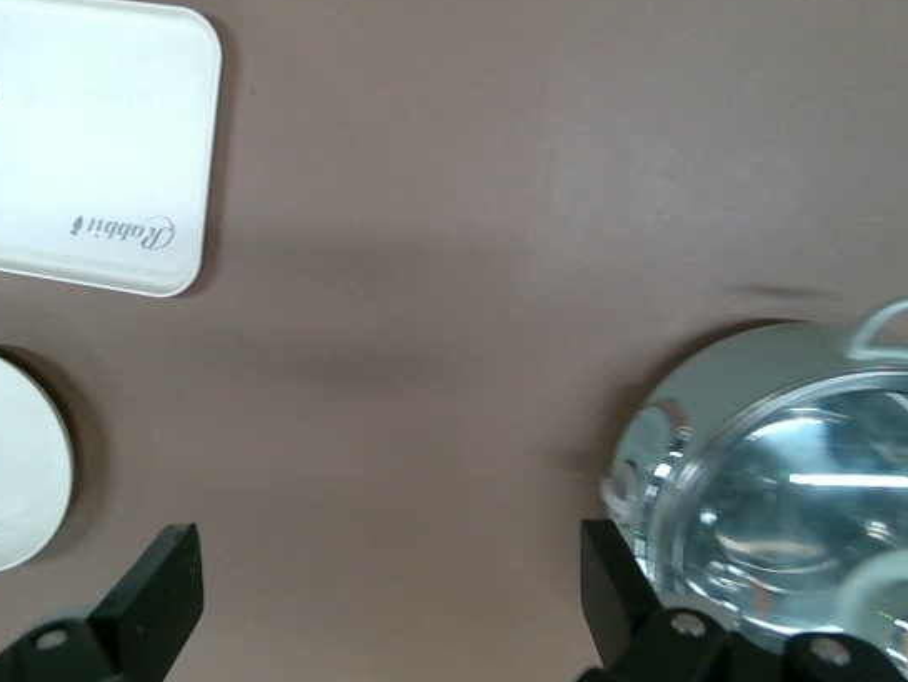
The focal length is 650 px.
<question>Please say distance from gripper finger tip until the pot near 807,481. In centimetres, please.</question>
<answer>37.2 cm</answer>
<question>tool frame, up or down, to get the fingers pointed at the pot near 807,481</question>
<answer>down</answer>
